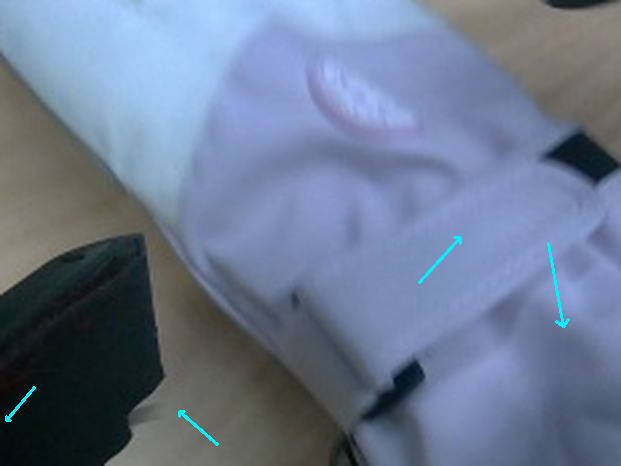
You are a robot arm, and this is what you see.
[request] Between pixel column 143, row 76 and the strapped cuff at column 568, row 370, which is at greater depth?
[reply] pixel column 143, row 76
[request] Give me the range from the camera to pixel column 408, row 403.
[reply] 11.1 centimetres
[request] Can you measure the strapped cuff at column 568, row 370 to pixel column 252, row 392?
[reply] 9.2 centimetres
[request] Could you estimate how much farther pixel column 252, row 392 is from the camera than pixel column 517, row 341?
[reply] 5.4 centimetres
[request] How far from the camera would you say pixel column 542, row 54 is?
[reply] 26.1 centimetres
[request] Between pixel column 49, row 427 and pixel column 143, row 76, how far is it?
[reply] 10.8 centimetres
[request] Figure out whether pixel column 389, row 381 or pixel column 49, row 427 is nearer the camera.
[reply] pixel column 49, row 427
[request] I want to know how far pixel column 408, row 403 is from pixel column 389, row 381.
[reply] 0.7 centimetres
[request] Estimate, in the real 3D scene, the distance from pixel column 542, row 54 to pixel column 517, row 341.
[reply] 19.0 centimetres
